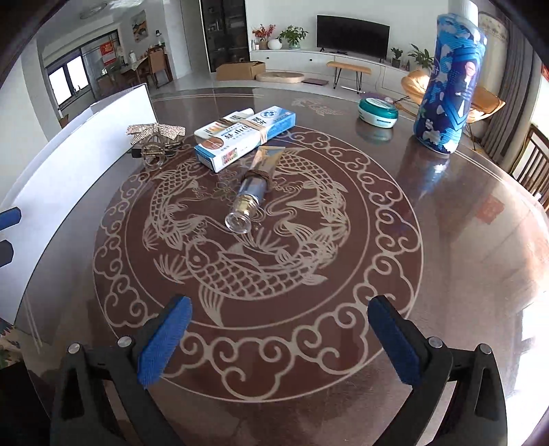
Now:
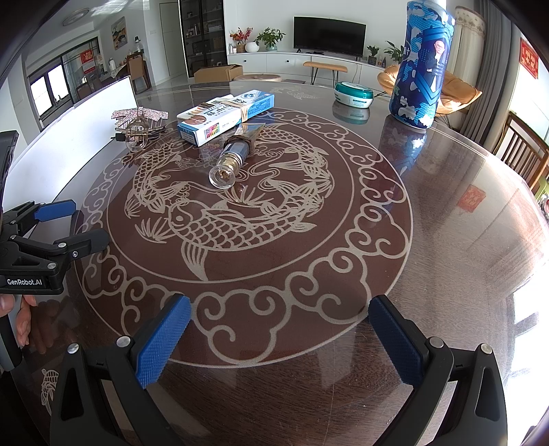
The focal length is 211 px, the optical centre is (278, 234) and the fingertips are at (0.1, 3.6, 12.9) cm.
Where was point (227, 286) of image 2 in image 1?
[240, 333]
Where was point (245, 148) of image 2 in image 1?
[262, 185]
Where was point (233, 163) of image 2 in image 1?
[249, 206]
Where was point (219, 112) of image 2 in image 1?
[237, 134]
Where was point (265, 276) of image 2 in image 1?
[275, 327]
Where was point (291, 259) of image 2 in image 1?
[299, 312]
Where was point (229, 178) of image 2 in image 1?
[244, 224]
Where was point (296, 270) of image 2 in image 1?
[303, 323]
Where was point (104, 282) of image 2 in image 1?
[126, 313]
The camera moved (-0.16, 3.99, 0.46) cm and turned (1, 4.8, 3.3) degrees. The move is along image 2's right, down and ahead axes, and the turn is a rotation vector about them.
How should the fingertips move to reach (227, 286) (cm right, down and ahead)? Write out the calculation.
Same point in image 1: (240, 333)
Lens distortion: too large to triangulate
Estimated depth ≈ 12.2 cm
Right of the camera ≈ -3.1 cm
Down from the camera ≈ 3.1 cm
From the fingertips = (right, down, depth) - fingertips = (-3.1, 3.1, 12.2) - (0.1, 3.6, 12.9) = (-3.2, -0.5, -0.7) cm
Between the fingers? maybe
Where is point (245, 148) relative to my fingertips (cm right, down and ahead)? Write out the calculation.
Same point in image 1: (262, 185)
Lens distortion: too large to triangulate
Estimated depth ≈ 18.0 cm
Right of the camera ≈ -3.0 cm
Down from the camera ≈ -7.9 cm
From the fingertips = (right, down, depth) - fingertips = (-3.0, -7.9, 18.0) - (0.1, 3.6, 12.9) = (-3.1, -11.5, 5.1) cm
Between the fingers? no
